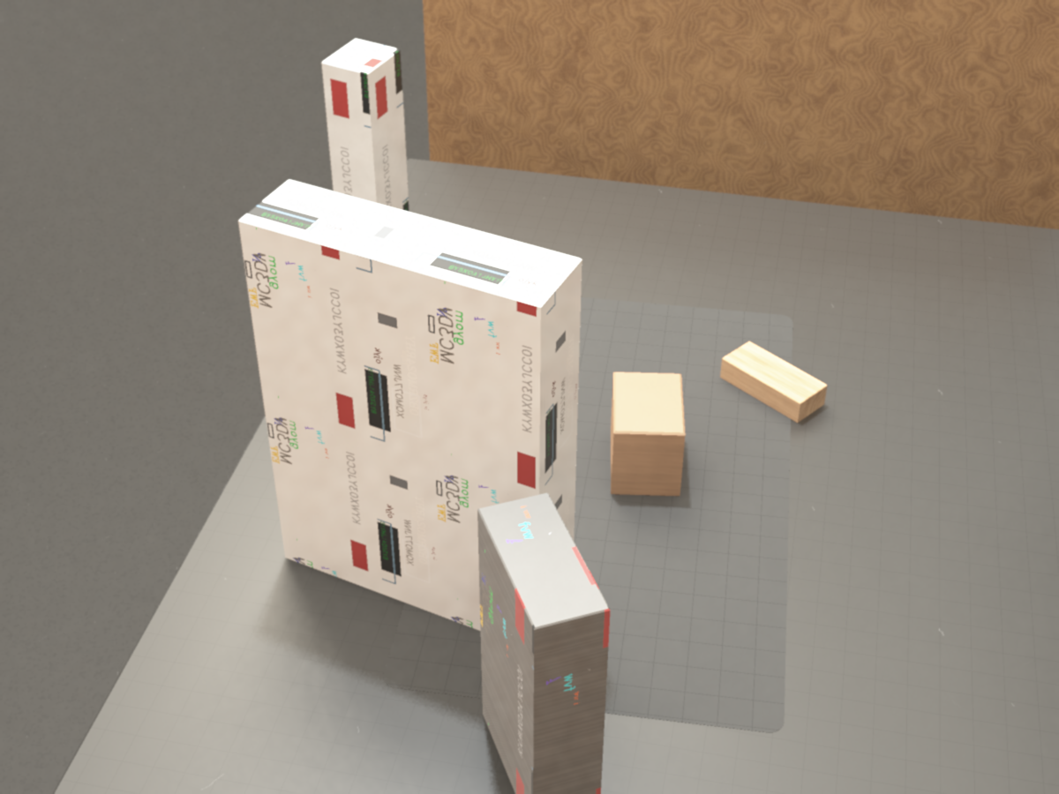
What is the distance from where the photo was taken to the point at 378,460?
35.48 inches

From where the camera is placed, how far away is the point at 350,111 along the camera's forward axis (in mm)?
1142

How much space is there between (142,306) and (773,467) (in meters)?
1.451

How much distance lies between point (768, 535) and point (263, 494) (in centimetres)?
35.3

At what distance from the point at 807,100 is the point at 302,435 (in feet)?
2.351

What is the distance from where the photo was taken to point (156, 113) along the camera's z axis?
2.783 metres

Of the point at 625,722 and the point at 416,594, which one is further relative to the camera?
the point at 416,594

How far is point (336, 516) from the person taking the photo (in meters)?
0.951

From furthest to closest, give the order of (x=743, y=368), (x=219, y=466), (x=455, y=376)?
(x=219, y=466) → (x=743, y=368) → (x=455, y=376)

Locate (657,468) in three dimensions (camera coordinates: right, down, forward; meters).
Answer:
(0.088, 0.049, 1.035)

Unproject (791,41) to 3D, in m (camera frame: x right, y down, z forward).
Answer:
(0.244, -0.331, 1.392)

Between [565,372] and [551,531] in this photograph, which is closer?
[551,531]

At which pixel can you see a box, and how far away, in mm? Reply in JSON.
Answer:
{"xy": [408, 387], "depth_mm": 852}

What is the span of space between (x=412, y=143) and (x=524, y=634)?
2.043m

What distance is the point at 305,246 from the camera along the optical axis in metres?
0.825

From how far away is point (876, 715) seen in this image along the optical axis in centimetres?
89.9

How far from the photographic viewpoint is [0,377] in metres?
2.152

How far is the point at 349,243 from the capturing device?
818mm
